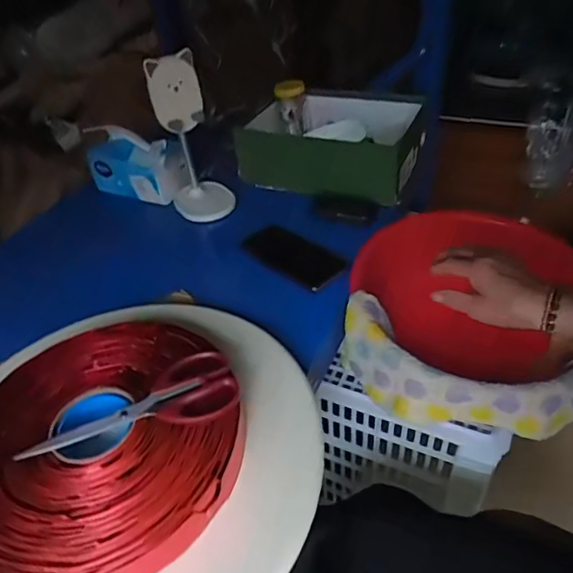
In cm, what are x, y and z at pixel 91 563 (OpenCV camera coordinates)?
(-14.9, 21.1, 37.1)

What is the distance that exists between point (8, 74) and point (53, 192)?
0.493m

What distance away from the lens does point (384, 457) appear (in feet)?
2.414

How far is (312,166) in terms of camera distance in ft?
2.666

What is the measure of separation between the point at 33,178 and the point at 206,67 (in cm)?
56.0

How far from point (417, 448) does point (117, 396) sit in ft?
1.373

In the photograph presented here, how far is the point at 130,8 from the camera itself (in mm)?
1308

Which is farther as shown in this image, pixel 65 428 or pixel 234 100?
pixel 234 100

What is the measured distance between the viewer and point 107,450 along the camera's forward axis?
1.450ft

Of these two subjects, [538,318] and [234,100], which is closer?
[538,318]

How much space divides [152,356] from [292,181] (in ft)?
1.499

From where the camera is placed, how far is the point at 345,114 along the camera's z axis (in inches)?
36.56

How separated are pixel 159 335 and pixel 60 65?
1.100m

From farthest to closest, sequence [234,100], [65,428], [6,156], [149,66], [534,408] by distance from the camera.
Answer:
[234,100] > [6,156] > [149,66] > [534,408] > [65,428]

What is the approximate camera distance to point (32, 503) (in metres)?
0.409

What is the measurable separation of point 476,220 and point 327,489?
53.5 centimetres

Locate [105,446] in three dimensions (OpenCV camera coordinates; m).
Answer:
(-0.165, 0.146, 0.444)

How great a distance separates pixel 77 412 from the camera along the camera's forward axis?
47.1 centimetres

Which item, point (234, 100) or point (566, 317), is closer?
point (566, 317)

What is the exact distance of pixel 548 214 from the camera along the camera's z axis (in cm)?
131.5

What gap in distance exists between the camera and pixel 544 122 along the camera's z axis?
1264 mm

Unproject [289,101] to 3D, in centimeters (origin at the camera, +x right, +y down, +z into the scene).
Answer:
(0.6, -36.5, 96.0)

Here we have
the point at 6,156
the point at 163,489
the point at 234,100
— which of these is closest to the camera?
the point at 163,489
